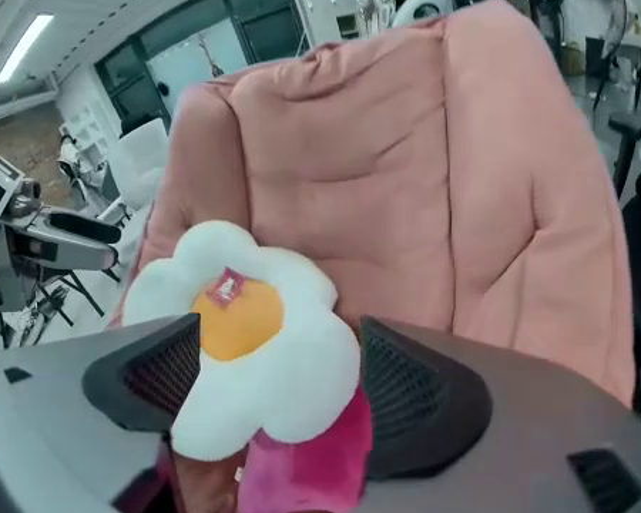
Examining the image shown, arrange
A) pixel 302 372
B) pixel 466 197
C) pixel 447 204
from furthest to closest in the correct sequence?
pixel 447 204 → pixel 466 197 → pixel 302 372

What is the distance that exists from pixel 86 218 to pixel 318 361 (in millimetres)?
334

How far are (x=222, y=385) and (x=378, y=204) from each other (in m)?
0.307

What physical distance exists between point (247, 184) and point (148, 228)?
0.202m

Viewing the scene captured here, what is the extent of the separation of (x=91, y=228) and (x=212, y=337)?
8.42 inches

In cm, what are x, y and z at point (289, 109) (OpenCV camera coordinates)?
(-4.2, -23.2, 28.8)

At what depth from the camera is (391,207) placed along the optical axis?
31.6 cm

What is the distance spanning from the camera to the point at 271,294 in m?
0.274

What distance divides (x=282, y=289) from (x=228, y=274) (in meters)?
0.080

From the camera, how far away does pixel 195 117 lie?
303 millimetres

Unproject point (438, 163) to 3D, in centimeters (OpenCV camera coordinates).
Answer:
(17.0, -12.3, 27.4)

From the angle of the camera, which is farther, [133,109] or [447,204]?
[133,109]

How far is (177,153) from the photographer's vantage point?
0.305 meters

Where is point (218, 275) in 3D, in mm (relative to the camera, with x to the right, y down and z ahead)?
(-142, 31, 284)

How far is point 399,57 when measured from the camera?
218 mm

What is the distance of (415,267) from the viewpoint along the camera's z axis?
0.313 m

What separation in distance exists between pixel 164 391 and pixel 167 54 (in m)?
4.251

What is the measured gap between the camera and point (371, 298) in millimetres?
346

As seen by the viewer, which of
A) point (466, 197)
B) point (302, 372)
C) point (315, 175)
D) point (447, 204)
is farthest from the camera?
point (315, 175)

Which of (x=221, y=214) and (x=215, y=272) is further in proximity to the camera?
(x=221, y=214)

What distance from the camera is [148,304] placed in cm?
23.9

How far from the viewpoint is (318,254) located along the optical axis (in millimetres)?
378

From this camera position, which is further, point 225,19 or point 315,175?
point 225,19
